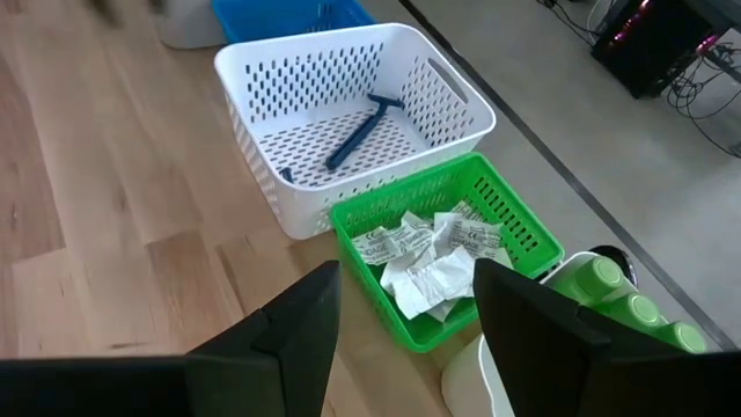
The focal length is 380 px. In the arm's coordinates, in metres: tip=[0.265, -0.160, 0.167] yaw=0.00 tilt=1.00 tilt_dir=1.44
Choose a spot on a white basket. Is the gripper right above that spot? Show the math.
White basket: pixel (299, 80)
Going straight down, the gripper lands at: (338, 389)
Offset right in the image ≈ -0.060 m
Offset up in the image ≈ 0.246 m
Image right, in the arm's axes = (cos(yaw), sin(yaw)) = (cos(0.00), sin(0.00)) = (1.000, 0.000)
Image up, in the arm's axes = (-sin(yaw), cos(yaw)) = (0.000, 1.000)
Move = offset right × image right + offset up × image up = -0.060 × (1.000, 0.000) + 0.246 × (0.000, 1.000) = (-0.060, 0.246) m
Goal = tip + move = (0.265, -0.160) + (-0.060, 0.246) = (0.205, 0.086) m
Distance to move = √((-0.060)² + 0.246²) = 0.253 m
Lined up (within 0.02 m)? 0.253 ≥ 0.02, so no
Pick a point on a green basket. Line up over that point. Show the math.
Green basket: pixel (464, 178)
Going straight down, the gripper lands at: (338, 389)
Offset right in the image ≈ 0.098 m
Offset up in the image ≈ 0.172 m
Image right, in the arm's axes = (cos(yaw), sin(yaw)) = (cos(0.00), sin(0.00)) = (1.000, 0.000)
Image up, in the arm's axes = (-sin(yaw), cos(yaw)) = (0.000, 1.000)
Move = offset right × image right + offset up × image up = 0.098 × (1.000, 0.000) + 0.172 × (0.000, 1.000) = (0.098, 0.172) m
Goal = tip + move = (0.265, -0.160) + (0.098, 0.172) = (0.363, 0.012) m
Distance to move = √(0.098² + 0.172²) = 0.198 m
Lined up already (within 0.02 m)? 0.198 ≥ 0.02, so no
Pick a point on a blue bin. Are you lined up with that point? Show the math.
Blue bin: pixel (256, 19)
Going straight down, the gripper lands at: (338, 389)
Offset right in the image ≈ -0.117 m
Offset up in the image ≈ 0.340 m
Image right, in the arm's axes = (cos(yaw), sin(yaw)) = (cos(0.00), sin(0.00)) = (1.000, 0.000)
Image up, in the arm's axes = (-sin(yaw), cos(yaw)) = (0.000, 1.000)
Move = offset right × image right + offset up × image up = -0.117 × (1.000, 0.000) + 0.340 × (0.000, 1.000) = (-0.117, 0.340) m
Goal = tip + move = (0.265, -0.160) + (-0.117, 0.340) = (0.148, 0.180) m
Distance to move = √((-0.117)² + 0.340²) = 0.360 m
Lined up (within 0.02 m)? 0.360 ≥ 0.02, so no
